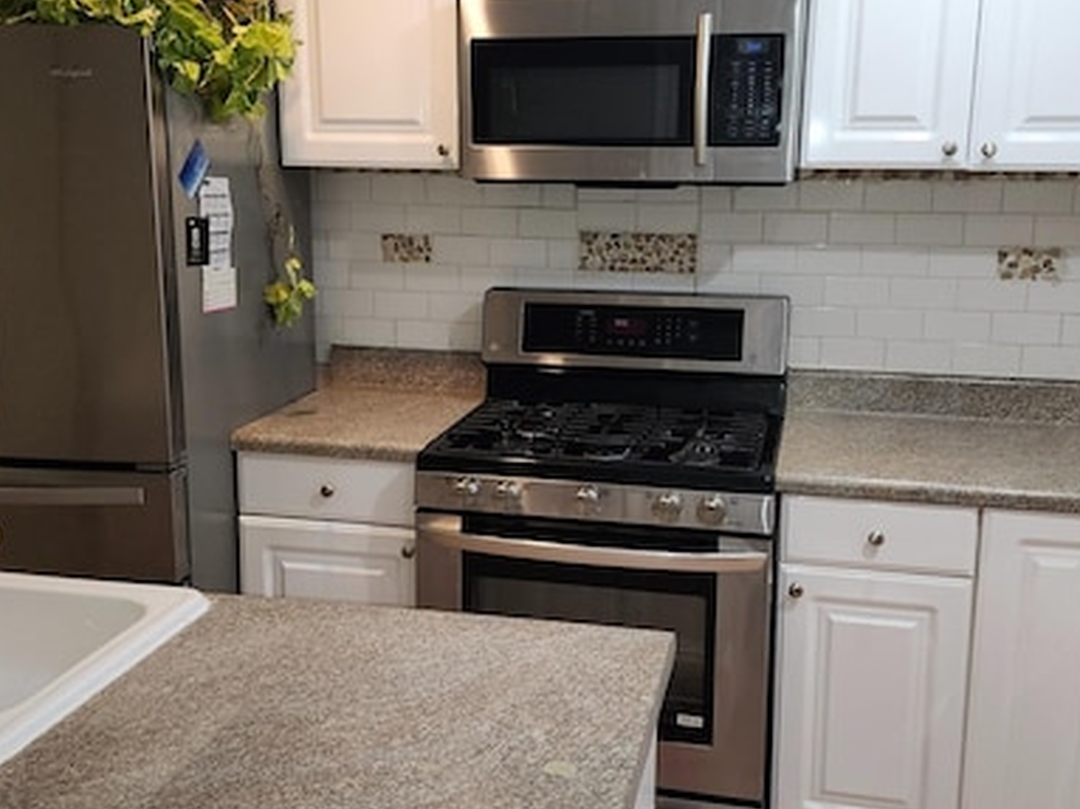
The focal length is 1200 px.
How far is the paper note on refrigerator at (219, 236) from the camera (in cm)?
256.2
